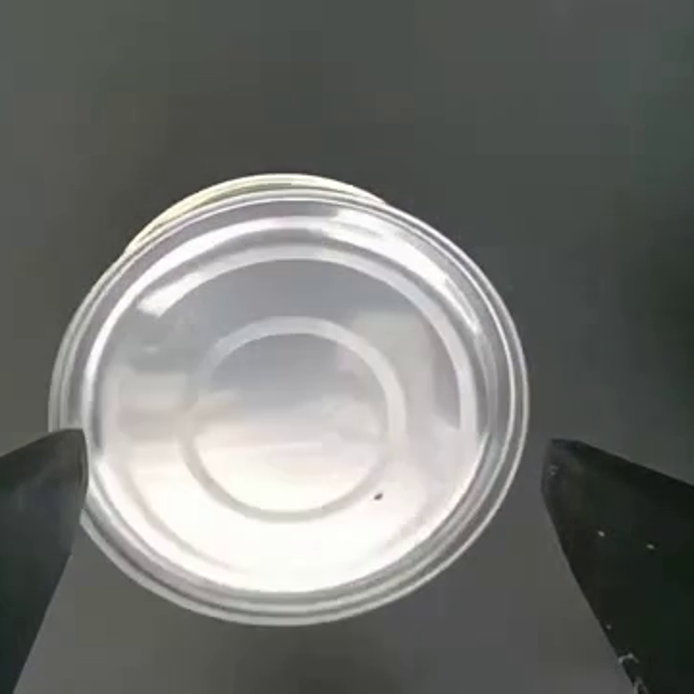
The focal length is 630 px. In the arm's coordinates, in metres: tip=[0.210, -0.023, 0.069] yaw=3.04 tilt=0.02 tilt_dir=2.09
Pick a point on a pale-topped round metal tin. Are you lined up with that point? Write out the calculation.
Pale-topped round metal tin: at (288, 384)
Where the gripper would land: (314, 442)
Gap right in the image ≈ -0.005 m
Gap up in the image ≈ 0.011 m
Image right, in the arm's axes = (cos(yaw), sin(yaw)) = (cos(3.04), sin(3.04)) = (-0.995, 0.101)
Image up, in the arm's axes = (-sin(yaw), cos(yaw)) = (-0.101, -0.995)
Move = gap right * image right + gap up * image up = -0.005 * (-0.995, 0.101) + 0.011 * (-0.101, -0.995) = (0.004, -0.011) m
New position = tip + move = (0.210, -0.023) + (0.004, -0.011) = (0.214, -0.034) m
Length of the move = sqrt(0.004^2 + (-0.011)^2) = 0.012 m
Lined up (within 0.02 m)? 0.012 < 0.02, so yes
